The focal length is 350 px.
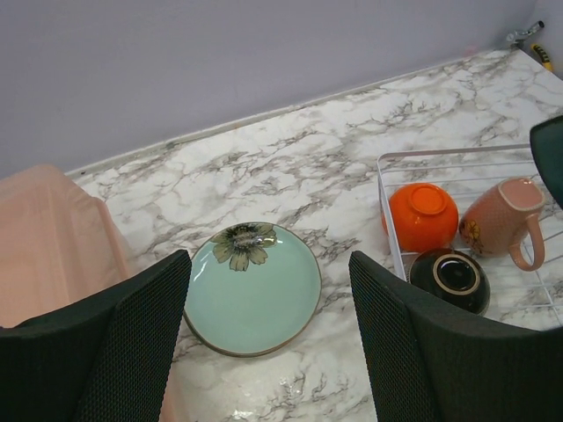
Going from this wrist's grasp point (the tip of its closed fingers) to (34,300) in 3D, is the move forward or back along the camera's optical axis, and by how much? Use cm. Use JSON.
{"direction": "forward", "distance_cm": 15.8}

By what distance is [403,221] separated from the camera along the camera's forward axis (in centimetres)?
48.8

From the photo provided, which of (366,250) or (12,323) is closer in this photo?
(12,323)

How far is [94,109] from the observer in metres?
0.61

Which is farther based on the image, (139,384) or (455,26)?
(455,26)

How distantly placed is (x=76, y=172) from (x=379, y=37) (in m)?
0.66

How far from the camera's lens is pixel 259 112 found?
0.72 meters

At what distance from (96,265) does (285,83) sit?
500 millimetres

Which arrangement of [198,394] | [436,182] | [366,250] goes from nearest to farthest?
[198,394] → [366,250] → [436,182]

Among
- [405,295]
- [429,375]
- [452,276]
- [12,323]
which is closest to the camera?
[429,375]

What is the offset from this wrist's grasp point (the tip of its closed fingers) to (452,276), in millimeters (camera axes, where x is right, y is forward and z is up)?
(211, 265, -55)

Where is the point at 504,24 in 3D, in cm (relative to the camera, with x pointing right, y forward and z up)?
(48.5, 74.9, 42.0)

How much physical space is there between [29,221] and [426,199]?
1.581ft

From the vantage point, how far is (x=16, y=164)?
25.45 inches

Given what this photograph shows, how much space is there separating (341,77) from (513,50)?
41.1 centimetres

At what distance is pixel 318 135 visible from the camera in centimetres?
67.6

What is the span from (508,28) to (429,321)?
94.1 cm

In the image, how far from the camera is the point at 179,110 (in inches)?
26.21

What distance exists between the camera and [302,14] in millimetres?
591

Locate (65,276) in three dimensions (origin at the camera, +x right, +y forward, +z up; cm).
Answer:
(-20.7, 32.4, -5.8)

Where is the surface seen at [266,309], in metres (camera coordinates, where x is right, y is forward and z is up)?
(-0.024, 0.482, -0.133)

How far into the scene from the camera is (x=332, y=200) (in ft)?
1.94

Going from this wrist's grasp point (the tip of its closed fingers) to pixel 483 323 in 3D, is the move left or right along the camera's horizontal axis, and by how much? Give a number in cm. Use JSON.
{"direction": "right", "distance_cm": 4.9}

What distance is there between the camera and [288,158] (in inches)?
25.62

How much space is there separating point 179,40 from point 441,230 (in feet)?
1.65

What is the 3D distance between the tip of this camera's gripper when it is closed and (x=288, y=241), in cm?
37.9
